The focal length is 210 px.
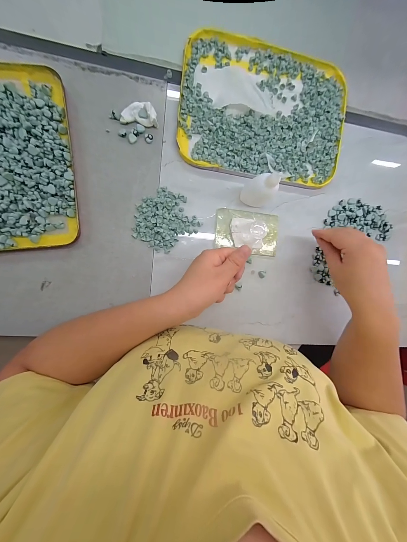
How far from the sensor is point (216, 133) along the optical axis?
32.5 centimetres

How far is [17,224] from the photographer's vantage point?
0.28m

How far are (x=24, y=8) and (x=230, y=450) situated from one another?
59.0cm

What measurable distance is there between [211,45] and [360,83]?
11.10 inches

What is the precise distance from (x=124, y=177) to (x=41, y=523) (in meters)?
0.35

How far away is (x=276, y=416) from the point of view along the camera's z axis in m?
0.20

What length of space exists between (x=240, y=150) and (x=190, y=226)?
14.5 centimetres

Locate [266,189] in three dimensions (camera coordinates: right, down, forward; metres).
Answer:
(0.087, -0.113, 0.290)

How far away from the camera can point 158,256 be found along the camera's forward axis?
0.33m

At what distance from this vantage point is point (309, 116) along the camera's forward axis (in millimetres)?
348

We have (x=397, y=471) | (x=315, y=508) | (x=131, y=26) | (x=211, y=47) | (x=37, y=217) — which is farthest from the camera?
(x=131, y=26)

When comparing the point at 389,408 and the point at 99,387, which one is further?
the point at 389,408

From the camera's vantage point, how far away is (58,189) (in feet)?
0.93

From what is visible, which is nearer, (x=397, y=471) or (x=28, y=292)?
(x=397, y=471)

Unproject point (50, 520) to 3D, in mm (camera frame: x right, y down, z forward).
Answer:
(-97, 159, 133)

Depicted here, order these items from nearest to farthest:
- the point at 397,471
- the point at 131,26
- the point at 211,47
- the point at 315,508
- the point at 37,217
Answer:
1. the point at 315,508
2. the point at 397,471
3. the point at 37,217
4. the point at 211,47
5. the point at 131,26

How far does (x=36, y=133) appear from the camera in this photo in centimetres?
27.1

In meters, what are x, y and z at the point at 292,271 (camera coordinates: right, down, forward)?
(0.156, 0.002, 0.369)

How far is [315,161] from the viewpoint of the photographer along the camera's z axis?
14.02 inches

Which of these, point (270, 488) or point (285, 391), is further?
point (285, 391)

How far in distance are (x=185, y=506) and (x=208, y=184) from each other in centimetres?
35.5

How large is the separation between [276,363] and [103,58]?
1.586 ft

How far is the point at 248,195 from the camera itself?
12.85 inches
